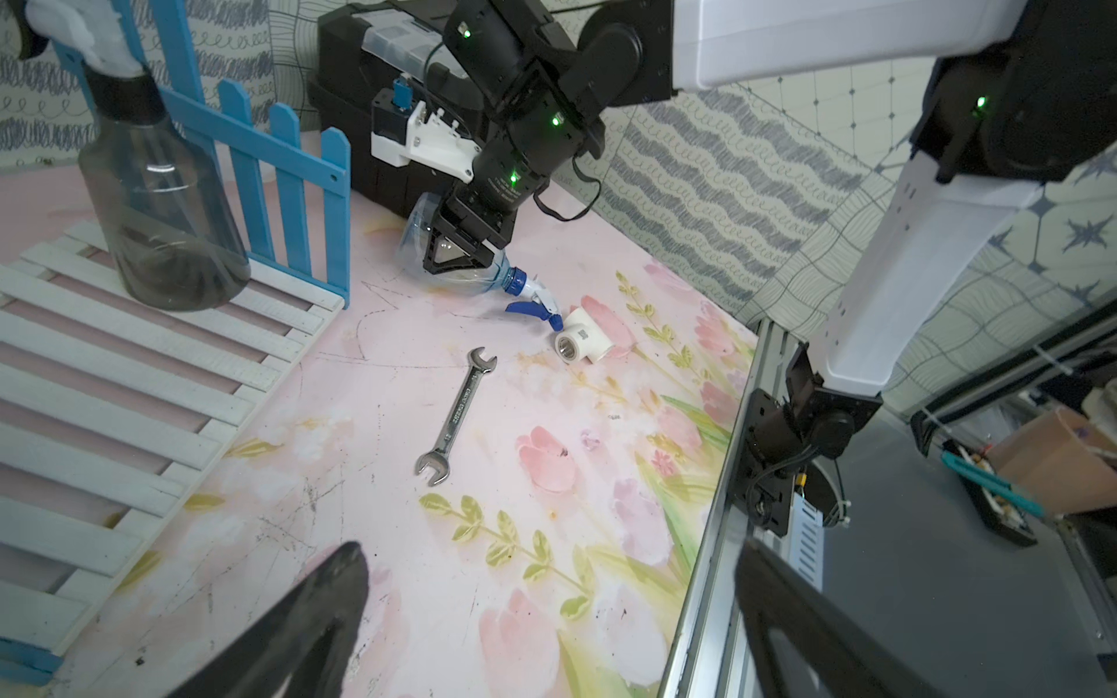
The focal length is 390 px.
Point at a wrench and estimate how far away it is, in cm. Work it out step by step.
Position in the image: (483, 367)
Edges: (432, 468), (484, 360)
Apparent span = √((484 - 432)² + (468 - 360)²) = 120 px
Physical span ≈ 11.9 cm
Distance from the camera = focal length · physical span / apparent span = 390 · 11.9 / 120 = 38.7 cm
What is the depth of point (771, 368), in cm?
63.3
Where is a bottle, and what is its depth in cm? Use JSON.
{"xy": [513, 277], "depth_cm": 45.5}
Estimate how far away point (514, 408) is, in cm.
40.8
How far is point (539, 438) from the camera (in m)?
0.397
